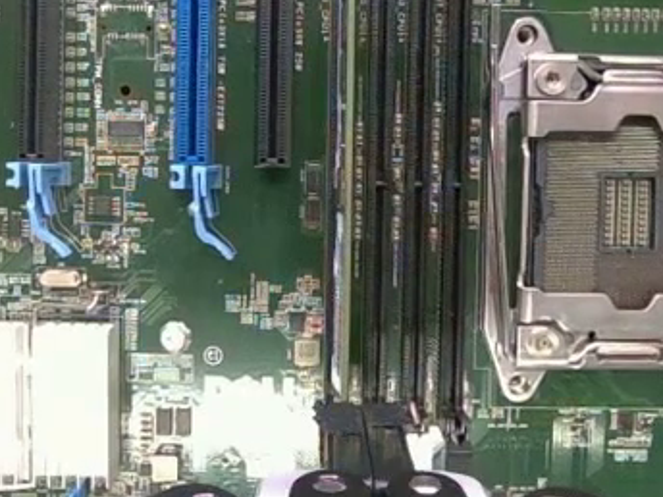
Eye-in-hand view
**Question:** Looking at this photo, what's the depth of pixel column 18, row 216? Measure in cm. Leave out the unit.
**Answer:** 20

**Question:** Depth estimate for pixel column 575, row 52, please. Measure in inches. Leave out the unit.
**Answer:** 8

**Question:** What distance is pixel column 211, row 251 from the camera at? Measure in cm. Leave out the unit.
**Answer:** 20

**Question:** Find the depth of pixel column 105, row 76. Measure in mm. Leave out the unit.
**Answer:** 197

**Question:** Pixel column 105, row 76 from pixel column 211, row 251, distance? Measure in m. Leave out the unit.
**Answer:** 0.05

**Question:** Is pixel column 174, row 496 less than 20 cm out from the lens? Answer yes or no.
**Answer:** yes

